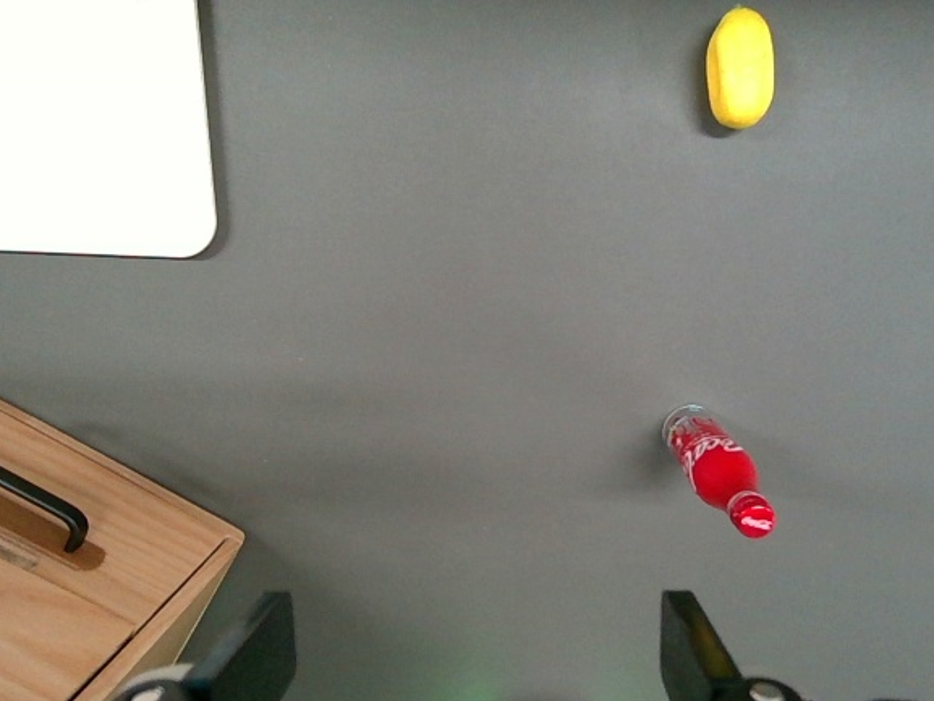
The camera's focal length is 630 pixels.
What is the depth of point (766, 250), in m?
0.558
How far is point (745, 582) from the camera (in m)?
0.650
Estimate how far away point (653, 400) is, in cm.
59.5
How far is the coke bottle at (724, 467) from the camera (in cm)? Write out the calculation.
True size ≈ 4.9 cm
Edge pixels: (698, 492), (743, 451)
Apparent size = √((743 − 698)² + (492 − 451)²) = 61 px
Depth = focal length × true size ÷ apparent size = 630 × 4.9 ÷ 61 = 50.6 cm
